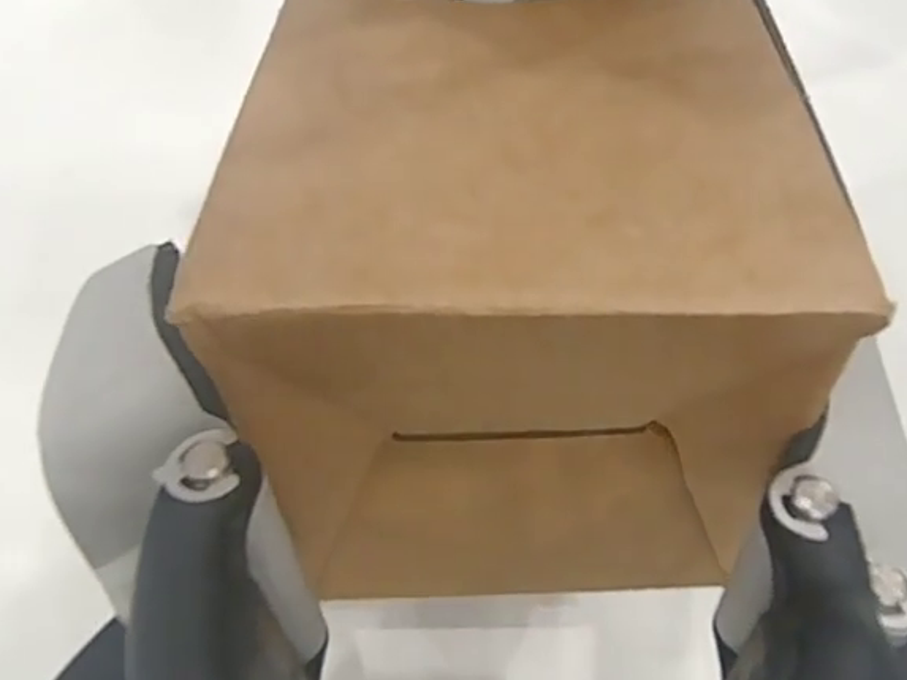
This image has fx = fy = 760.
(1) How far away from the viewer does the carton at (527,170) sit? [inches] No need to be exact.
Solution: Estimated at 4 in.
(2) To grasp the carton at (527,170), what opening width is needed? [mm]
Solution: 81 mm, roughly.
